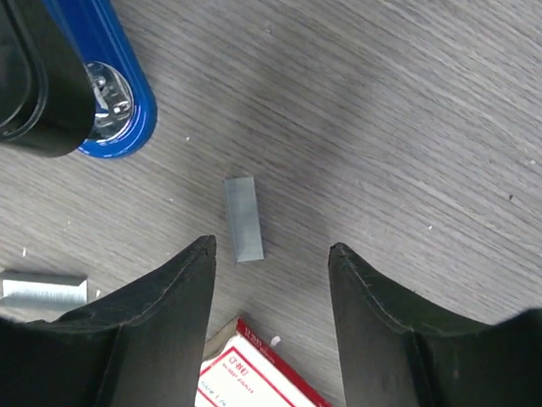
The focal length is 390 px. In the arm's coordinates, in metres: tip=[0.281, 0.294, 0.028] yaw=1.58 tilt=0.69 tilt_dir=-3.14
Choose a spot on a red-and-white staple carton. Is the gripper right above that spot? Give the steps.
Red-and-white staple carton: at (251, 393)
Going straight down, the gripper lands at: (271, 240)
Offset right in the picture ~ -0.009 m
Offset up in the picture ~ -0.065 m
Picture right, in the arm's axes = (cos(yaw), sin(yaw)) = (cos(1.58), sin(1.58)) = (-0.009, 1.000)
Picture up, in the arm's axes = (-sin(yaw), cos(yaw)) = (-1.000, -0.009)
Move = offset right * picture right + offset up * picture up = -0.009 * (-0.009, 1.000) + (-0.065) * (-1.000, -0.009) = (0.065, -0.008) m
New position = tip + move = (0.281, 0.294) + (0.065, -0.008) = (0.346, 0.286) m
Length of the move = sqrt(0.065**2 + (-0.008)**2) = 0.065 m
Lined up (within 0.02 m)? 0.065 >= 0.02, so no
